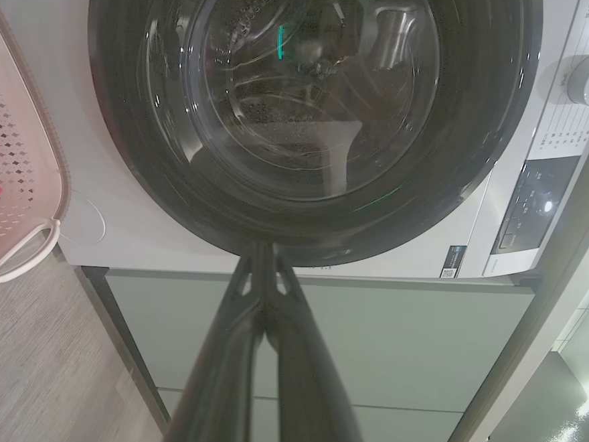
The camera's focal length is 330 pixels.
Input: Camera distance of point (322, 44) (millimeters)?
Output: About 411 millimeters.
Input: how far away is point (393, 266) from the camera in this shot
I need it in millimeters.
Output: About 546 millimeters.
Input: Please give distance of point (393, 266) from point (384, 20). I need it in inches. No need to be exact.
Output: About 14 inches.
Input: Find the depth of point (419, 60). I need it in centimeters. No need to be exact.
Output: About 39 centimeters.
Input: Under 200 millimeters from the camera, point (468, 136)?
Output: Nope.
